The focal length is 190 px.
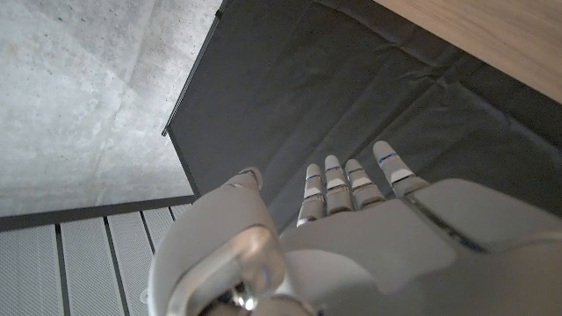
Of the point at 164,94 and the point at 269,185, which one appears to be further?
the point at 164,94

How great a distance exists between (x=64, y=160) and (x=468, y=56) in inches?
57.29

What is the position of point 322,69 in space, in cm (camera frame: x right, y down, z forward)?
(11.0, -23.8, 51.8)

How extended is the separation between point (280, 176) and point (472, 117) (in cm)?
42.7

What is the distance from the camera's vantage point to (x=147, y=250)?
120.7 cm

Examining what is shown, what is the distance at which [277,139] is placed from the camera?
58.6 centimetres

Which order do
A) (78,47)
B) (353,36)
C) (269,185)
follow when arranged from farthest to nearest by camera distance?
(78,47) > (269,185) > (353,36)

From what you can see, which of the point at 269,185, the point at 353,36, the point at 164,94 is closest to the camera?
the point at 353,36

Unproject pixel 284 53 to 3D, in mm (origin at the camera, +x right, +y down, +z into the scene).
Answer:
(8, -315, 589)

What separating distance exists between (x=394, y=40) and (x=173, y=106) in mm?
987

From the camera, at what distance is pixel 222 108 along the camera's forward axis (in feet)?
2.40

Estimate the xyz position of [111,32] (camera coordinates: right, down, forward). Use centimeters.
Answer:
(-61.1, -44.6, 69.7)

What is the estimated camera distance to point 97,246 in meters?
1.09

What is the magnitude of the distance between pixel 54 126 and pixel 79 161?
200 millimetres

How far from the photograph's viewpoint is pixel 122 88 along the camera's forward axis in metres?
0.83

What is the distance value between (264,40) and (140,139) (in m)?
0.83

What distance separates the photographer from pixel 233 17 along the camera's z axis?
72.8 cm

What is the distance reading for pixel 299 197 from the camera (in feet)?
1.76

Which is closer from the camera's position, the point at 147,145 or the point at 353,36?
the point at 353,36

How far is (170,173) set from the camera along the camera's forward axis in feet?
4.25

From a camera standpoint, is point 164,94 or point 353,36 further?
point 164,94

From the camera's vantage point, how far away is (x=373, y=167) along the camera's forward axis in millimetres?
437

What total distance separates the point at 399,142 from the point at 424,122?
56mm
